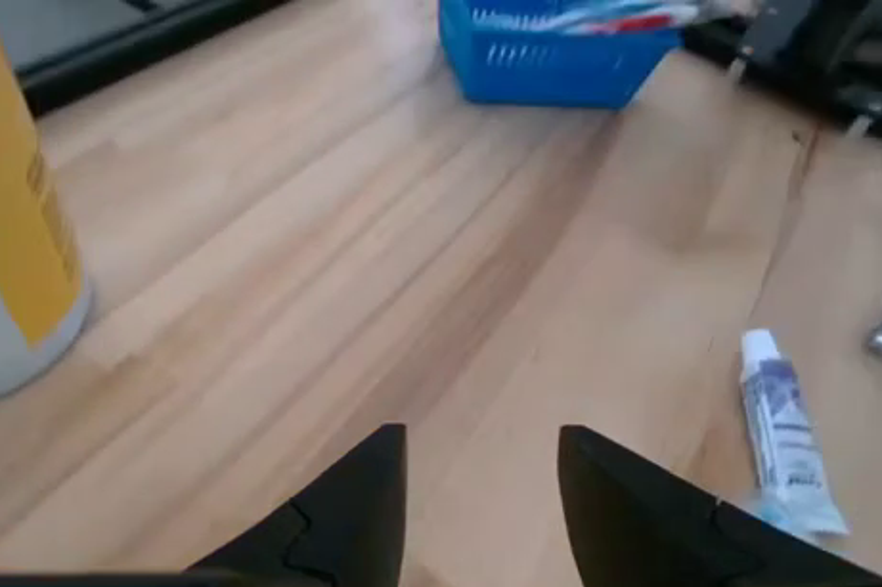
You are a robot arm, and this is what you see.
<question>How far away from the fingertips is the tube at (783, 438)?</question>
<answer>roughly 228 mm</answer>
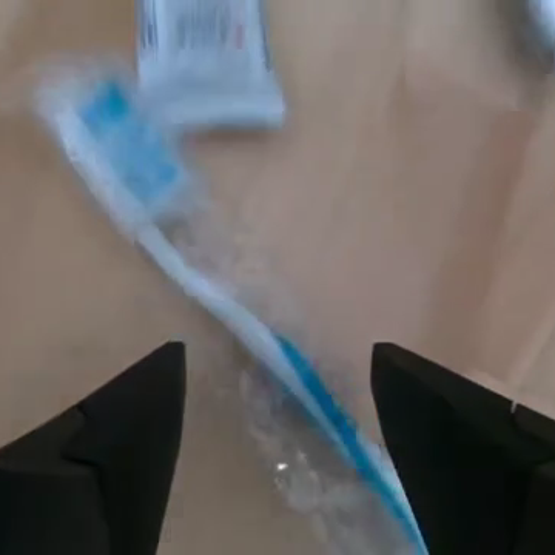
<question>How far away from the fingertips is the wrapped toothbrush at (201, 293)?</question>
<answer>roughly 29 mm</answer>
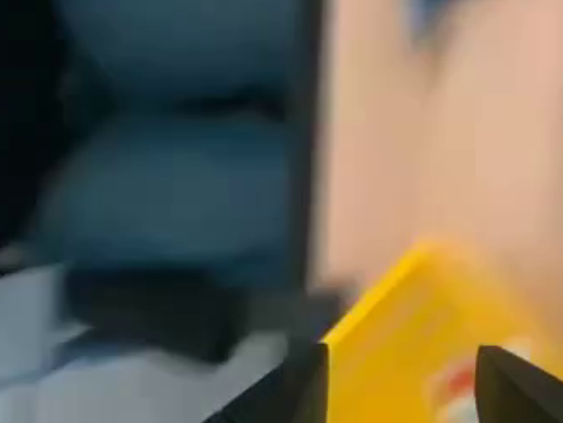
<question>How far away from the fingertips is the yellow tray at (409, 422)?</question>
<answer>roughly 85 mm</answer>
